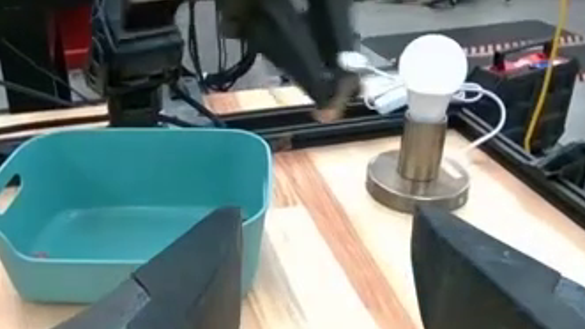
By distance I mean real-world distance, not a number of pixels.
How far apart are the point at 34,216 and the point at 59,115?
241 millimetres

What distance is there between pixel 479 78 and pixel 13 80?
170.3 centimetres

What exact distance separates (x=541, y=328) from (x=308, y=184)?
0.511 metres

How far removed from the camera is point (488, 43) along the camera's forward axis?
368.5 centimetres

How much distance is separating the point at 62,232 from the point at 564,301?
480 mm

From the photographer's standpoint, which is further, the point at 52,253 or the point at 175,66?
the point at 175,66

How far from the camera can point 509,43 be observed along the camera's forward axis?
3691 mm

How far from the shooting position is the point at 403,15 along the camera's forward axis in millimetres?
4194

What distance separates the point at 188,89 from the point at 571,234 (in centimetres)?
42.4

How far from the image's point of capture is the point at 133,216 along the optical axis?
20.12 inches

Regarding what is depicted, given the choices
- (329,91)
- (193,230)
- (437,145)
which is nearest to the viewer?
(193,230)

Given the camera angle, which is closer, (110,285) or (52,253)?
(110,285)

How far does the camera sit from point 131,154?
1.625ft

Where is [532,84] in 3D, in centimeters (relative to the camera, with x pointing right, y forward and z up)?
(86.8, 209.8, 29.3)

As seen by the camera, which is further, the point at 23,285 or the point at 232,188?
the point at 232,188

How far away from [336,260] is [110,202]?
208mm

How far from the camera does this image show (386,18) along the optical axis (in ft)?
13.569

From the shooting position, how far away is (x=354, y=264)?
470 mm

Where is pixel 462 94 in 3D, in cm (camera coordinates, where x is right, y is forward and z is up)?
(20.3, 69.5, 8.5)

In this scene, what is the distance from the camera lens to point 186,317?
0.218ft

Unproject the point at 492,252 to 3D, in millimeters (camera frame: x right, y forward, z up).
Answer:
(29, 84, -12)

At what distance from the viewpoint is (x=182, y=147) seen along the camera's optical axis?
495 millimetres

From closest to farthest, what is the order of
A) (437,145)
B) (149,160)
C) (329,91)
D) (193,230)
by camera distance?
(193,230)
(329,91)
(149,160)
(437,145)
